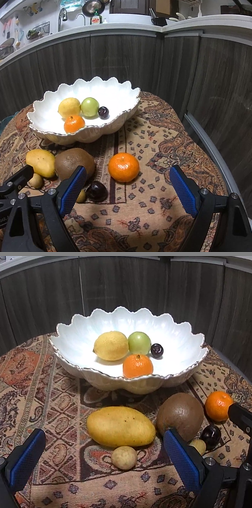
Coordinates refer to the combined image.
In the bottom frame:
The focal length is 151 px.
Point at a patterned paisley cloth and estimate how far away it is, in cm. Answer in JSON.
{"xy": [32, 393], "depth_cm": 23.2}
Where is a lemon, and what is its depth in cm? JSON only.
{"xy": [111, 345], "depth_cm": 24.3}
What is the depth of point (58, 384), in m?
0.248
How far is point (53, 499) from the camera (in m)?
0.116
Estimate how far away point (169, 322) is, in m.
0.308
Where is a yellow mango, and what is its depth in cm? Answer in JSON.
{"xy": [120, 426], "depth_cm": 14.9}
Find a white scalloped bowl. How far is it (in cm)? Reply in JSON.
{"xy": [69, 338], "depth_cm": 28.9}
